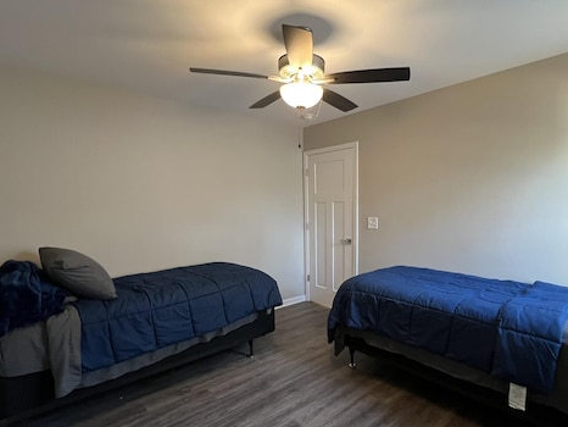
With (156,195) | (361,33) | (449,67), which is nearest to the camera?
(361,33)

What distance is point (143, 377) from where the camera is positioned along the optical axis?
233 centimetres

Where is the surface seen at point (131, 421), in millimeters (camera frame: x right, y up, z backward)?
(-994, -1373, -2113)

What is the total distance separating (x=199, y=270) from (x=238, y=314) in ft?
2.51

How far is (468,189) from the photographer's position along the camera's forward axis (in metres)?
2.79

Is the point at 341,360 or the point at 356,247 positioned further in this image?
the point at 356,247

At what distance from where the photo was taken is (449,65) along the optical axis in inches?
97.7

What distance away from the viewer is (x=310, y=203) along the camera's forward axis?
447 centimetres

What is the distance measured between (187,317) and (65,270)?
0.85m

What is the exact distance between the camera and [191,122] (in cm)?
360

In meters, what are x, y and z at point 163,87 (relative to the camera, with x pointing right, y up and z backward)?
(-1.08, 1.14, -3.11)

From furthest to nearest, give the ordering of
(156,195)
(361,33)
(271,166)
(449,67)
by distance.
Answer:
(271,166)
(156,195)
(449,67)
(361,33)

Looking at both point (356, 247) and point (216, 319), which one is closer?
point (216, 319)

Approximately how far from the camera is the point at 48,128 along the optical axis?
2.86 m

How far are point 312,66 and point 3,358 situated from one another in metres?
2.39

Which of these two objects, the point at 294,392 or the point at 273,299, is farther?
the point at 273,299

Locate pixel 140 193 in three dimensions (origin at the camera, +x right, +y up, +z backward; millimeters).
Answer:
(-1386, 182, -3300)

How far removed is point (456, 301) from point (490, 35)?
1.76 meters

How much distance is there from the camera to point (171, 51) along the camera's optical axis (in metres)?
2.41

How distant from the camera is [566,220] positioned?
7.25 feet

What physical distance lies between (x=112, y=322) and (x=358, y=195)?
275 centimetres

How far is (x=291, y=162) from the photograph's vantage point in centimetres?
441

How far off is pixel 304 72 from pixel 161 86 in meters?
1.69
